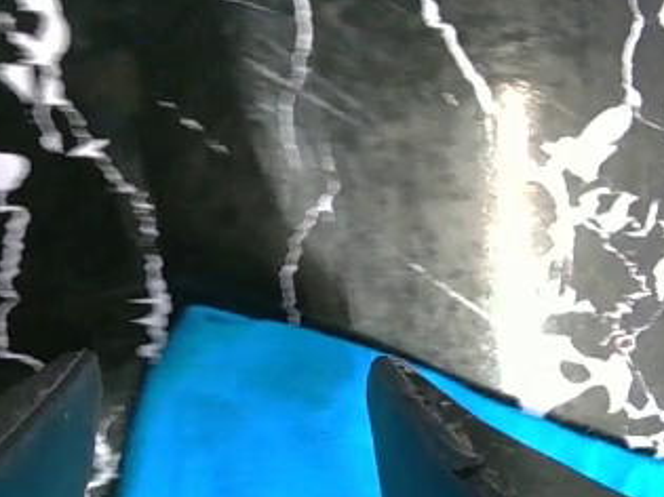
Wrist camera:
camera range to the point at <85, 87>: 133 mm
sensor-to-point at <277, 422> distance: 158 mm
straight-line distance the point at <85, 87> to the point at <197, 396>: 60 mm
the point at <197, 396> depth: 153 mm
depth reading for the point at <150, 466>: 154 mm
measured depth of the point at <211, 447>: 156 mm
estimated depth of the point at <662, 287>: 185 mm
